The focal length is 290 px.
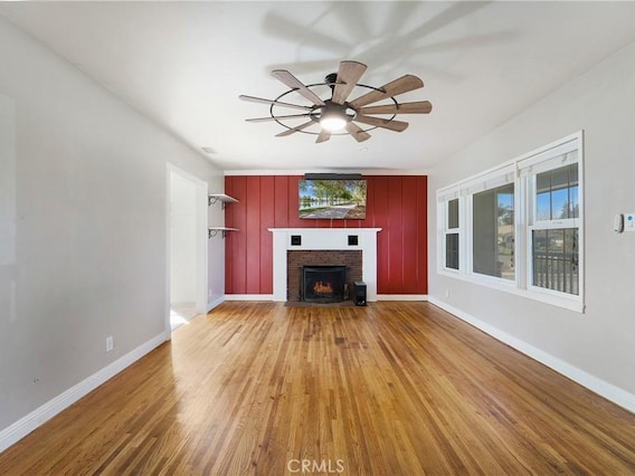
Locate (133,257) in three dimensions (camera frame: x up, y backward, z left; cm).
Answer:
(-20, -295, 189)

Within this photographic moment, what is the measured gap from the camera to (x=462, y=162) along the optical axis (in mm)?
4545

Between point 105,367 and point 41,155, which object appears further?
point 105,367

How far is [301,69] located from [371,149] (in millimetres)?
2292

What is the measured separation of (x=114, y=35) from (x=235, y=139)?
6.54 feet

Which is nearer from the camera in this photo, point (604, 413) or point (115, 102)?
point (604, 413)

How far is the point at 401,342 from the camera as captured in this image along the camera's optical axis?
349 centimetres

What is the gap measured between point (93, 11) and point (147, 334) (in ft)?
9.46

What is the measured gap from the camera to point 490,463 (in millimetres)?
1620

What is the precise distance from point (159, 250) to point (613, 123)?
4424mm

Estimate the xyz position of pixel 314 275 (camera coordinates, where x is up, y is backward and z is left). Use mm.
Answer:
(-742, -5738, 59)

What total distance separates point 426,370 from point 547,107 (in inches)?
110

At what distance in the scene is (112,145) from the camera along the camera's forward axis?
266 cm

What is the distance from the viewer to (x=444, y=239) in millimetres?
5351

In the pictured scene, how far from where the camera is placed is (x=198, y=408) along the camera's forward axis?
211cm

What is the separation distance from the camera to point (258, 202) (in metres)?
5.83

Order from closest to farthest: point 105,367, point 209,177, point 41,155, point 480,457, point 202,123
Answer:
point 480,457
point 41,155
point 105,367
point 202,123
point 209,177

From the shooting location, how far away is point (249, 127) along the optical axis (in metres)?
3.51

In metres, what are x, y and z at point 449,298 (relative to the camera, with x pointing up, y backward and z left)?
(-1.04, -4.97, -2.25)

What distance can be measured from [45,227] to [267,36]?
2.02 metres

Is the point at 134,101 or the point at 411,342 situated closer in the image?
the point at 134,101

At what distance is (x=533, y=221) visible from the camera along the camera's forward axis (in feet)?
10.5

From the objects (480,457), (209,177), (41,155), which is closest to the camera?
(480,457)
